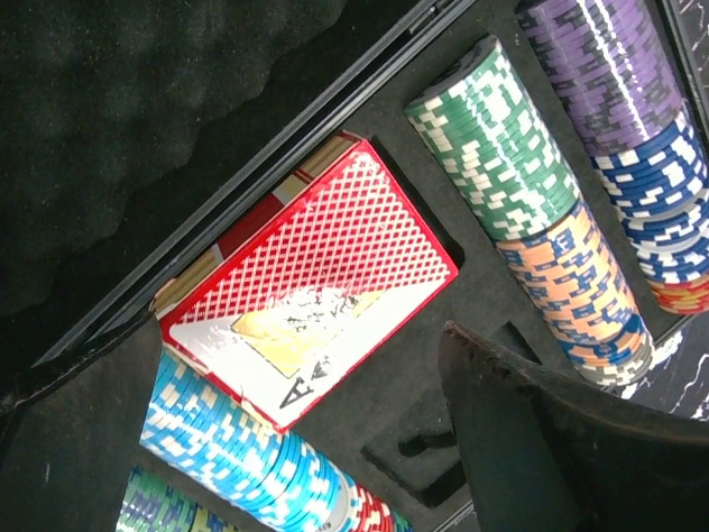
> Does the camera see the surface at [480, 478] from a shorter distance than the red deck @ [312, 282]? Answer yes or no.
Yes.
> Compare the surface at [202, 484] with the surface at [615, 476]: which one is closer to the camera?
surface at [615, 476]
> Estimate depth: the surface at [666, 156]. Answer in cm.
19.8
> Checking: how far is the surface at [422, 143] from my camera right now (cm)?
17.7
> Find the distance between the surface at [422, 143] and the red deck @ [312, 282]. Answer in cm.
6.4
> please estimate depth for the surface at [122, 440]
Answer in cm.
11.4
